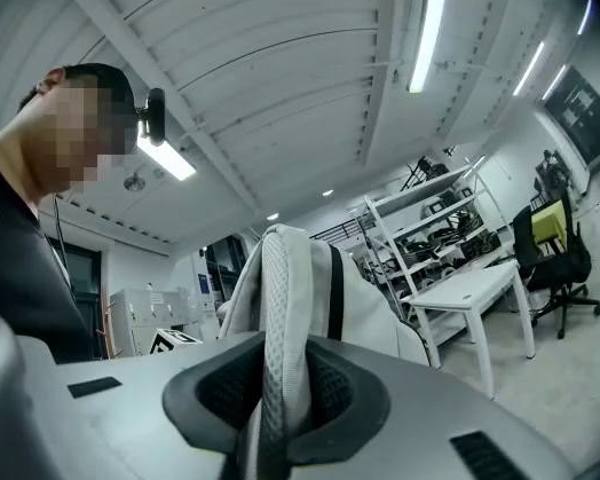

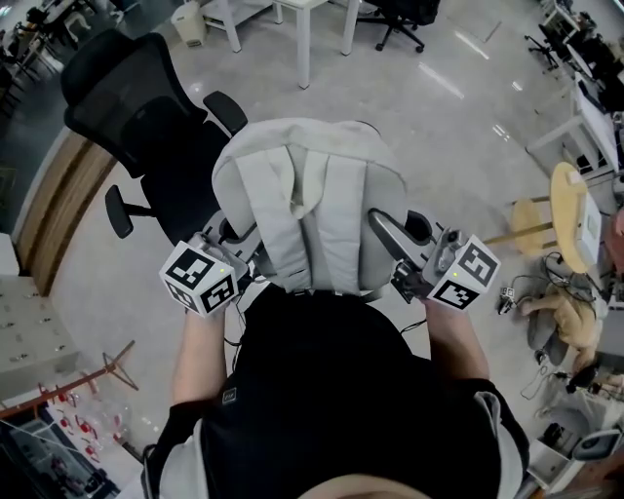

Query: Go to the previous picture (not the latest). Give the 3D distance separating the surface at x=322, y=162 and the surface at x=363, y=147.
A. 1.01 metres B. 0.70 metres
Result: B
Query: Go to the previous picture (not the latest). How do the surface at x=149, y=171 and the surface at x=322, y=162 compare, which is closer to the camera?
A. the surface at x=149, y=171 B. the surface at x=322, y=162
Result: A
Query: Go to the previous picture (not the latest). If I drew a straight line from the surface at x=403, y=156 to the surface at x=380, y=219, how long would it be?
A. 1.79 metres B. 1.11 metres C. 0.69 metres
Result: A
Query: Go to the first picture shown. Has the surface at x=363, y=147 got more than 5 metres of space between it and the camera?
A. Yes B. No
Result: B
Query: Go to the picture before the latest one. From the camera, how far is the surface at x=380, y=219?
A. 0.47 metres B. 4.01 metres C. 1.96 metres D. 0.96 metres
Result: C
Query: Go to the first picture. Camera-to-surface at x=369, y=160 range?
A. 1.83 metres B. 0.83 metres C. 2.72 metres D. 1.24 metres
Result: C
